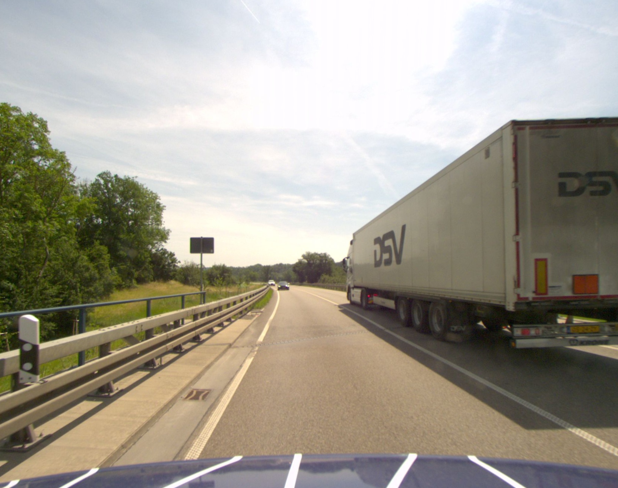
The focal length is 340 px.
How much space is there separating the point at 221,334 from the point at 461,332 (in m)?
6.47

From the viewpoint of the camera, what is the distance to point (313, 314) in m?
15.5

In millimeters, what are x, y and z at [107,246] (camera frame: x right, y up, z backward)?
(-34627, -530, -57315)

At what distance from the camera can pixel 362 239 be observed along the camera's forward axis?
54.1 ft

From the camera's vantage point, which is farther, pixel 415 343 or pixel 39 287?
pixel 39 287

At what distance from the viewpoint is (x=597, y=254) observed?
382 cm

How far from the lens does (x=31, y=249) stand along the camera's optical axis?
93.3ft

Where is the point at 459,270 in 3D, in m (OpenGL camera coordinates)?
(3.01, -0.56, -6.89)

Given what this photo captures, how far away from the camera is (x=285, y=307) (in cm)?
2026

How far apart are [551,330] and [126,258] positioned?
67893 millimetres

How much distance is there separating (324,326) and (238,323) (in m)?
3.28

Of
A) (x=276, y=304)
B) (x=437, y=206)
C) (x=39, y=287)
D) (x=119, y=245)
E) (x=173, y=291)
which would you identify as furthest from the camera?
(x=173, y=291)

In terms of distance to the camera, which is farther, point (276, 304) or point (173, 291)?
point (173, 291)

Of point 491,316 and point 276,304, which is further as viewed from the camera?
point 276,304

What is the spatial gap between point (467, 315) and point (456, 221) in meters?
1.89

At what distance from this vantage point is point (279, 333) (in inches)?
414

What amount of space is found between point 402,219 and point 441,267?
3059 millimetres

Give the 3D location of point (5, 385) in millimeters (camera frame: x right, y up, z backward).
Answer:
(-2352, -1091, -2433)

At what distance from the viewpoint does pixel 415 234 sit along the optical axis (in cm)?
938

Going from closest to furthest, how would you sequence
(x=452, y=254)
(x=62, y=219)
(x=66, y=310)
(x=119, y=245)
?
(x=452, y=254) < (x=66, y=310) < (x=62, y=219) < (x=119, y=245)

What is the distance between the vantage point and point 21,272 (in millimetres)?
27322

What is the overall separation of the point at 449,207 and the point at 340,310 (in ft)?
34.8

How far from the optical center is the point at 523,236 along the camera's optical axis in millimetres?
5032
